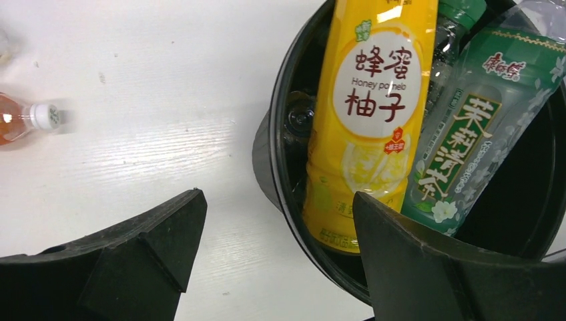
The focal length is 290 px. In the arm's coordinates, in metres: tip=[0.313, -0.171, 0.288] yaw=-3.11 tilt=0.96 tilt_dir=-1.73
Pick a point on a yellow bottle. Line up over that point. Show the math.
Yellow bottle: at (378, 56)
Going straight down, the gripper lands at: (236, 184)
Error right in the image ≈ 0.048 m
Error up in the image ≈ 0.071 m
Image right, in the arm's axes = (cos(yaw), sin(yaw)) = (cos(-3.11), sin(-3.11)) = (-1.000, -0.032)
Image up, in the arm's axes = (-sin(yaw), cos(yaw)) = (0.032, -1.000)
Move = error right * image right + error up * image up = 0.048 * (-1.000, -0.032) + 0.071 * (0.032, -1.000) = (-0.046, -0.073) m
Target = tip + move = (0.313, -0.171) + (-0.046, -0.073) = (0.267, -0.244) m
Distance to move = sqrt((-0.046)^2 + (-0.073)^2) = 0.086 m
Lined up to begin with (within 0.02 m)? 0.086 >= 0.02, so no
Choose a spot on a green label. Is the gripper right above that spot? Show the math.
Green label: at (474, 115)
Going straight down, the gripper lands at: (236, 184)
Error right in the image ≈ 0.147 m
Error up in the image ≈ 0.053 m
Image right, in the arm's axes = (cos(yaw), sin(yaw)) = (cos(-3.11), sin(-3.11)) = (-1.000, -0.032)
Image up, in the arm's axes = (-sin(yaw), cos(yaw)) = (0.032, -1.000)
Move = error right * image right + error up * image up = 0.147 * (-1.000, -0.032) + 0.053 * (0.032, -1.000) = (-0.145, -0.058) m
Target = tip + move = (0.313, -0.171) + (-0.145, -0.058) = (0.168, -0.229) m
Distance to move = sqrt((-0.145)^2 + (-0.058)^2) = 0.156 m
Lined up (within 0.02 m)? 0.156 >= 0.02, so no
